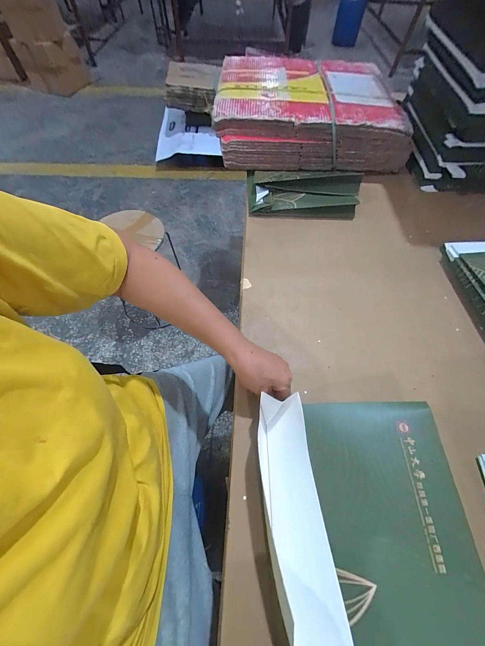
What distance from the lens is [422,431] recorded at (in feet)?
1.141

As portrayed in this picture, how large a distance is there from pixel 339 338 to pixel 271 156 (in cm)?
51.3

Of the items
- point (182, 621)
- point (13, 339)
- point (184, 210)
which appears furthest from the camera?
point (184, 210)

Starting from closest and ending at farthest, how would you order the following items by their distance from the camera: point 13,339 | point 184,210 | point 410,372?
1. point 13,339
2. point 410,372
3. point 184,210

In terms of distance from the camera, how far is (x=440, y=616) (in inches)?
10.54

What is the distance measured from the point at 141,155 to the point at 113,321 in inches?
51.72

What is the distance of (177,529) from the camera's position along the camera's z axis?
382mm

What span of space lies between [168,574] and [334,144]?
2.993ft

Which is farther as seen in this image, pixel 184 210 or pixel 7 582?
pixel 184 210

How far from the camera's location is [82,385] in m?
0.212

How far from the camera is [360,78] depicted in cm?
72.3

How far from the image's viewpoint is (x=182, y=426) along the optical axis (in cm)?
47.5

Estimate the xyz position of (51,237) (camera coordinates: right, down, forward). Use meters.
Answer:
(-0.181, -0.081, 0.241)

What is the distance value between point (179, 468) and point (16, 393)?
0.333 m

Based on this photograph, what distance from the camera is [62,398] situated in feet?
0.638

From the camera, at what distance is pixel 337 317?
49.4 cm

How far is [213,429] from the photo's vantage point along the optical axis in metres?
1.035

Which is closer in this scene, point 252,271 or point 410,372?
point 410,372

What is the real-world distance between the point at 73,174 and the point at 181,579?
2.151 meters

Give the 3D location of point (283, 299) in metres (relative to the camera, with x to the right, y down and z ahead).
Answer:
(0.082, -0.047, 0.513)

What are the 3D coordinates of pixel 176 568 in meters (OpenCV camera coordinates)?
(-0.092, 0.340, 0.351)

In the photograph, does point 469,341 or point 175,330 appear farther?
point 175,330

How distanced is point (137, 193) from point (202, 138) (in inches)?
23.00
